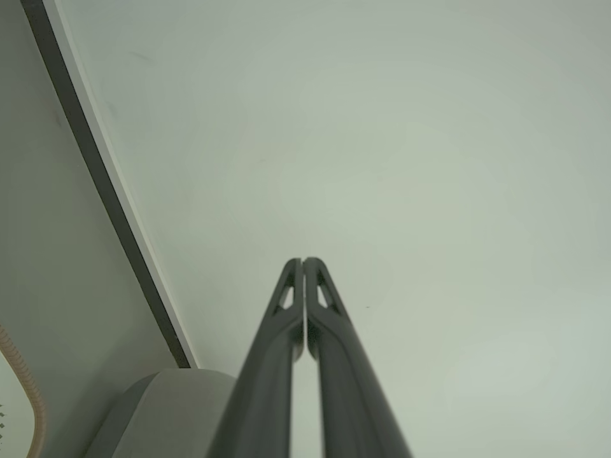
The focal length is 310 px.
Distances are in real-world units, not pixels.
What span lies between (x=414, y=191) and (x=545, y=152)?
0.254 m

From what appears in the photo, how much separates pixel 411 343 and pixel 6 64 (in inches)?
42.50

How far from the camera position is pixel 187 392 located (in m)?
0.626

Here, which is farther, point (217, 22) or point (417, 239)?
point (417, 239)

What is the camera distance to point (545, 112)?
1.883 feet

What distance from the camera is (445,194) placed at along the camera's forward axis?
0.661m

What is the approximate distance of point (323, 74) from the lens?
561 mm

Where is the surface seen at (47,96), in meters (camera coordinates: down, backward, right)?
(-0.253, -0.562, -0.488)

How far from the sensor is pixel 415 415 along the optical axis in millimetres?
1051

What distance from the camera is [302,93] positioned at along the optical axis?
0.577m

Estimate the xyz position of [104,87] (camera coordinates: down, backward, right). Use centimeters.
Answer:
(-27.2, -57.9, -38.4)

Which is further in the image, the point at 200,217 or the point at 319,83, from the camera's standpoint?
the point at 200,217

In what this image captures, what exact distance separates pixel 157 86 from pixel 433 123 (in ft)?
1.713

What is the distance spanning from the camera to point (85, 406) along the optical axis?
1.957 feet

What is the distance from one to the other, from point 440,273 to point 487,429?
772 mm

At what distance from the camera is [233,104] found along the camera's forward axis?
589 mm

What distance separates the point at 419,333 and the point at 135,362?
772 millimetres

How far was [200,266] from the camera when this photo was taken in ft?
2.552

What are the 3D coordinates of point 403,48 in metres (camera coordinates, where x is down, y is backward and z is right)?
(-0.308, -0.537, 0.167)

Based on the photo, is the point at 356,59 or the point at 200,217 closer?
the point at 356,59

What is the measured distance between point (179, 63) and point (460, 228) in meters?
0.661
